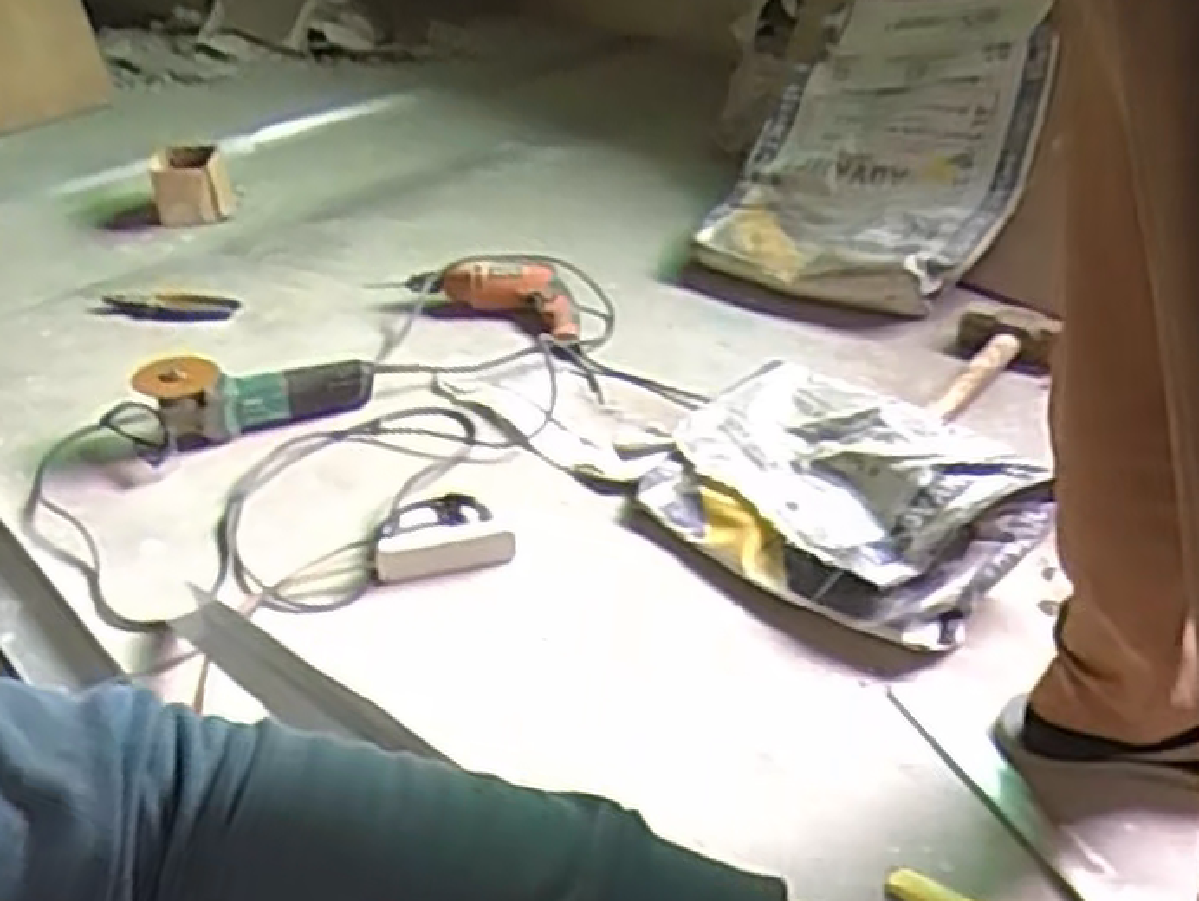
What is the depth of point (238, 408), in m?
1.477
